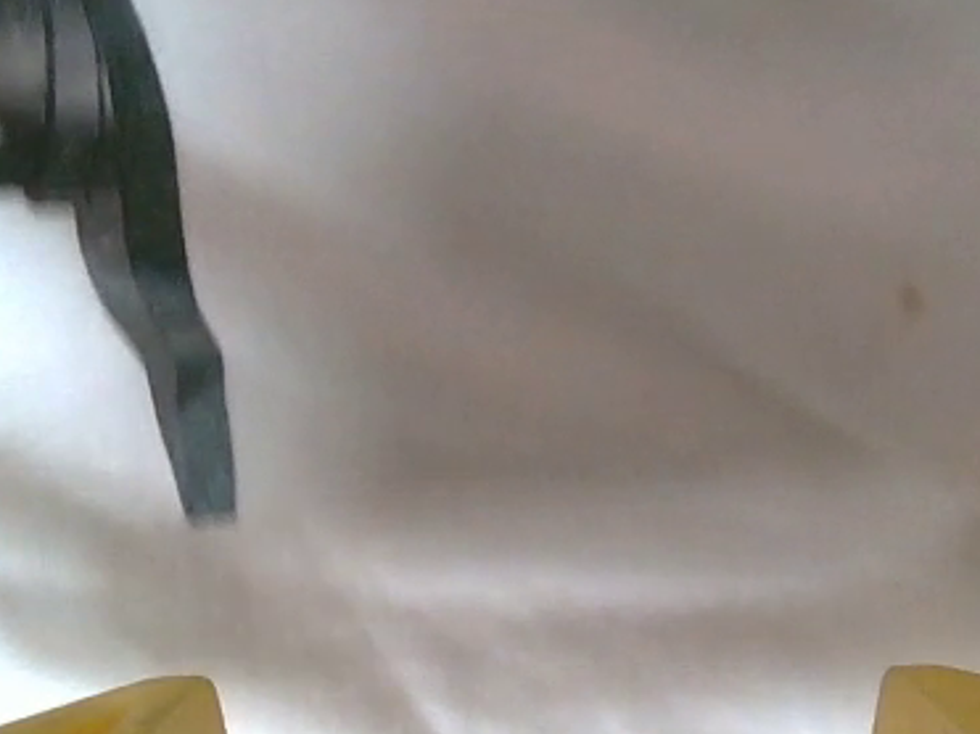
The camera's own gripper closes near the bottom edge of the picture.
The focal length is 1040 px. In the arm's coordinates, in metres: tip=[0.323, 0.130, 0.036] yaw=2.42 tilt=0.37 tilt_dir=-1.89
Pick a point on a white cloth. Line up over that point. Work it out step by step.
White cloth: pixel (685, 88)
Where the gripper would land: (580, 617)
Gap right in the image: about 0.012 m
Gap up in the image: about 0.058 m
Image right, in the arm's axes = (cos(yaw), sin(yaw)) = (cos(2.42), sin(2.42)) = (-0.751, 0.661)
Image up, in the arm's axes = (-sin(yaw), cos(yaw)) = (-0.661, -0.751)
Move = gap right * image right + gap up * image up = 0.012 * (-0.751, 0.661) + 0.058 * (-0.661, -0.751) = (-0.047, -0.036) m
New position = tip + move = (0.323, 0.130) + (-0.047, -0.036) = (0.276, 0.094) m
Length of the move = sqrt((-0.047)^2 + (-0.036)^2) = 0.059 m
Lined up to begin with (within 0.02 m)? 0.059 >= 0.02, so no
